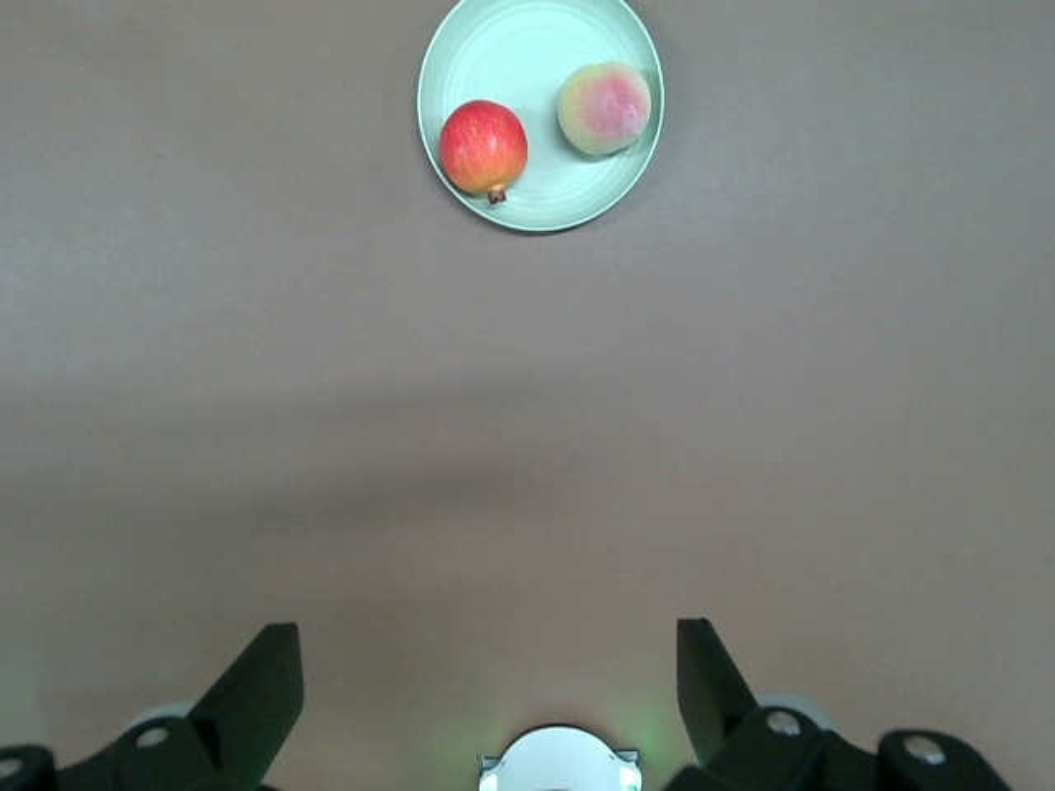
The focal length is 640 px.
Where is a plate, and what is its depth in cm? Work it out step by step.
Location: (511, 53)
Opposite edges: (419, 116), (661, 116)
Apparent span = 661 - 419 = 242 px
True span ≈ 22.3 cm
Distance from the camera = focal length × true span / apparent span = 640 × 22.3 / 242 = 59.0 cm
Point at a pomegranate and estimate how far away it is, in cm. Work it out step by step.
Location: (482, 135)
Opposite edges: (462, 188), (504, 106)
Apparent span = √((504 - 462)² + (188 - 106)²) = 92 px
True span ≈ 7.8 cm
Distance from the camera = focal length × true span / apparent span = 640 × 7.8 / 92 = 54.3 cm
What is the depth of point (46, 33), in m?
0.601
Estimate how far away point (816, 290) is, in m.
0.618
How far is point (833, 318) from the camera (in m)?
0.622
